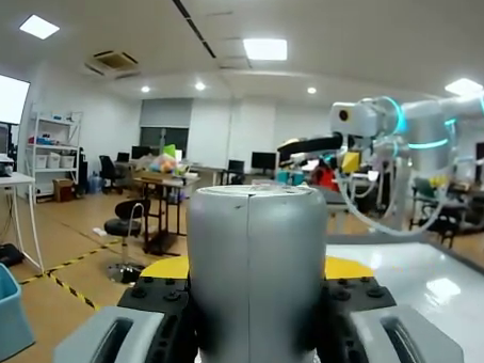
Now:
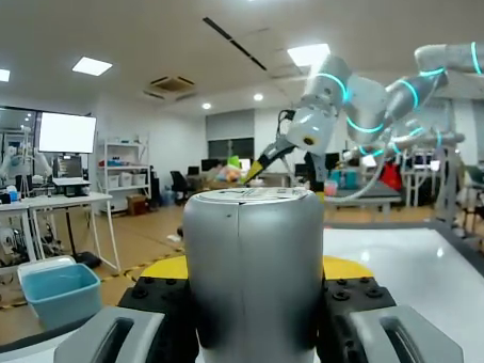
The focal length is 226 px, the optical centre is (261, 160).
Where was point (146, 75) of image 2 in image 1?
[92, 46]
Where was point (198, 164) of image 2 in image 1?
[129, 151]
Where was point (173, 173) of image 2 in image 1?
[102, 158]
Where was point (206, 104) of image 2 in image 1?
[145, 86]
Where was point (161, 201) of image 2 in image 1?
[88, 187]
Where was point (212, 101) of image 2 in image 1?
[153, 85]
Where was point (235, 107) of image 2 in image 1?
[174, 94]
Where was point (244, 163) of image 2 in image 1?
[177, 154]
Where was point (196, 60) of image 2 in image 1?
[146, 36]
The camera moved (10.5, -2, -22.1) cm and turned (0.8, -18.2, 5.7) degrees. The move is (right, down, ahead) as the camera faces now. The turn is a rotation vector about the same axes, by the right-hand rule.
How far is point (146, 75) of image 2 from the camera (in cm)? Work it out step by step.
Same point in image 1: (92, 46)
Lens distortion: too large to triangulate
Depth ~ 342.0 cm
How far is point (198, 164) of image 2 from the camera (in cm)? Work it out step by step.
Same point in image 1: (129, 151)
Lens distortion: too large to triangulate
Depth ~ 603.6 cm
